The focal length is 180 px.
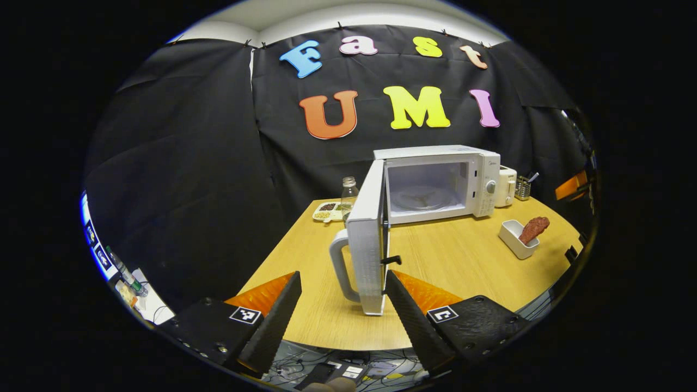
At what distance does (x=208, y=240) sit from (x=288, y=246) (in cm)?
47.4

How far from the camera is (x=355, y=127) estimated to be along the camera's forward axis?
31.63 inches

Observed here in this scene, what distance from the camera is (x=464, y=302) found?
0.219 feet

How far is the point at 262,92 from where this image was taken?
726 mm

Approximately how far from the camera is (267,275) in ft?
1.197

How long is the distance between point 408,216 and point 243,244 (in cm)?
77.5

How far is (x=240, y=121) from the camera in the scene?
674 millimetres

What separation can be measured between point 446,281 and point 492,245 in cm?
20.0

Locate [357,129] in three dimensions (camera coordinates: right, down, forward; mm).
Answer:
(53, -392, 807)

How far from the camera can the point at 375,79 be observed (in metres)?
0.705

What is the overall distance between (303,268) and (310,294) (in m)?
0.093

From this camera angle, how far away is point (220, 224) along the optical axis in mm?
643

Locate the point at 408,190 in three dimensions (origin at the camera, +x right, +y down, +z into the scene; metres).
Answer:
(0.241, -0.034, 0.654)

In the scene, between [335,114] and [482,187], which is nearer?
[482,187]

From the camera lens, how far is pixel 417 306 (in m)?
0.082

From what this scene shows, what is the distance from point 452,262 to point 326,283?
0.292 meters

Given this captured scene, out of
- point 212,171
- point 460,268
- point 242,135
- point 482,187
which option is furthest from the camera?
point 242,135

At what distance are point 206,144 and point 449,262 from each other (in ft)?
3.297

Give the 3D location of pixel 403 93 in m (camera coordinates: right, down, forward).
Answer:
(0.296, -0.624, 0.725)

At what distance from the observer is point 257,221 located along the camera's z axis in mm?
805

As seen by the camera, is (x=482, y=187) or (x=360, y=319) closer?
(x=360, y=319)

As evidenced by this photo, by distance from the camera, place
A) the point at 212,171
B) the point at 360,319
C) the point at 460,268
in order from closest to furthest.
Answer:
the point at 360,319, the point at 460,268, the point at 212,171

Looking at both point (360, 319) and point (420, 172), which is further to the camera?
point (420, 172)
